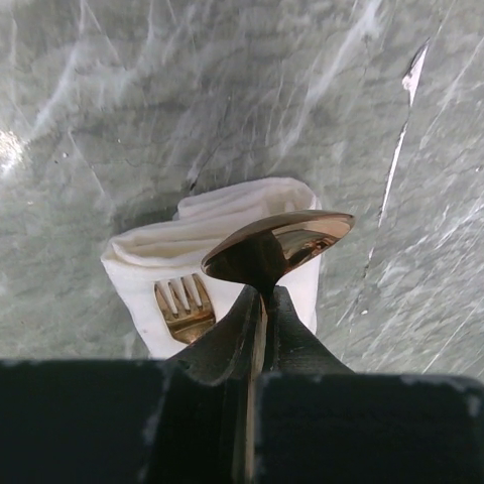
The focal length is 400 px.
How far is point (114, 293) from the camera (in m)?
0.18
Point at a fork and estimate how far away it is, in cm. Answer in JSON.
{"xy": [182, 297], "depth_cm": 17.6}
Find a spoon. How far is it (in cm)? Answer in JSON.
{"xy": [267, 249], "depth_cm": 11.8}
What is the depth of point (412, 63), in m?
0.18
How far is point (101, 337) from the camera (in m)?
0.20
